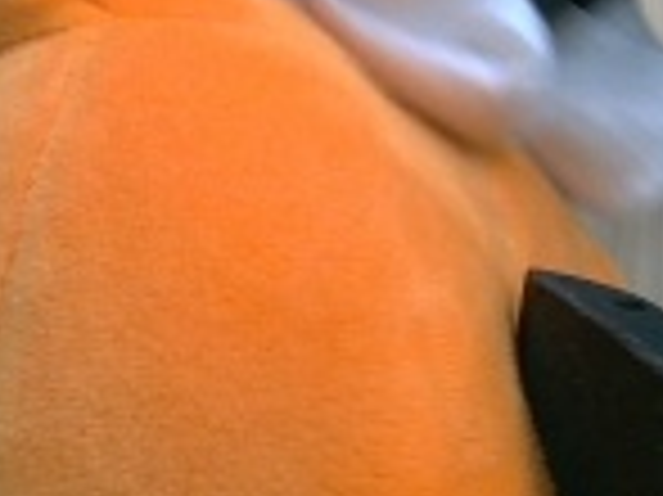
Can you measure the orange plush toy @ (245,412) to the spot at (412,453) (cm)?
1.5 cm
For this image, determine the depth of the orange plush toy @ (245,412).
1) 16.0 cm
2) 8.4 cm
2)
What depth does the camera see the spot at (412,453) at?
1) 33.9 cm
2) 8.7 cm
3) 17.2 cm
2)
How far does the camera sit from the spot at (137,151)?
1) 9.2 cm
2) 15.5 cm
1)
From this vantage point, how far off is the spot at (340,408)?
1) 5.4 cm
2) 13.8 cm
3) 21.9 cm
4) 8.6 cm
4)
